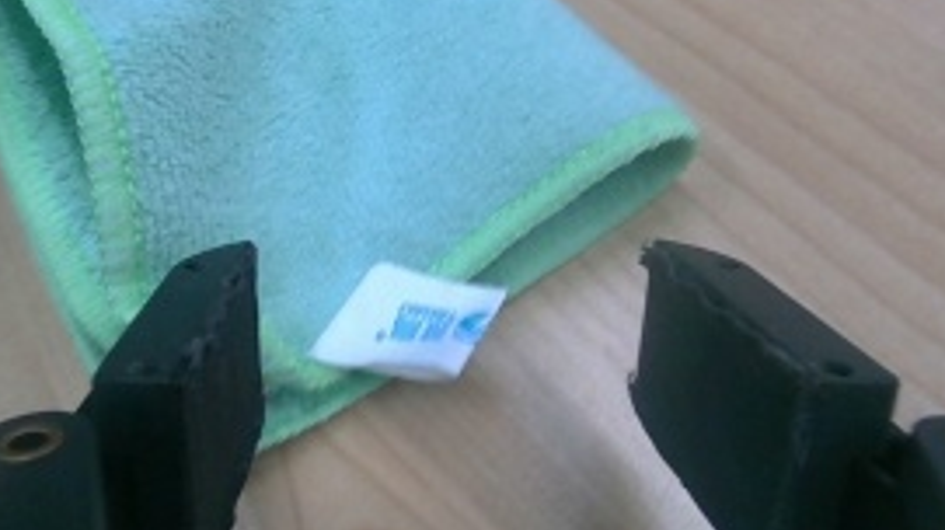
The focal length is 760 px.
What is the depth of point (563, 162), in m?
0.14
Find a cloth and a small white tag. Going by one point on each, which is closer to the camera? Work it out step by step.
Cloth: pixel (280, 71), depth: about 16.3 cm
Small white tag: pixel (406, 332), depth: about 13.6 cm
Compare the depths: 13.6 < 16.3
Closer to the camera: small white tag
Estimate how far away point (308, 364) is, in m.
0.13
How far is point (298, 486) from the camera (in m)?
0.14
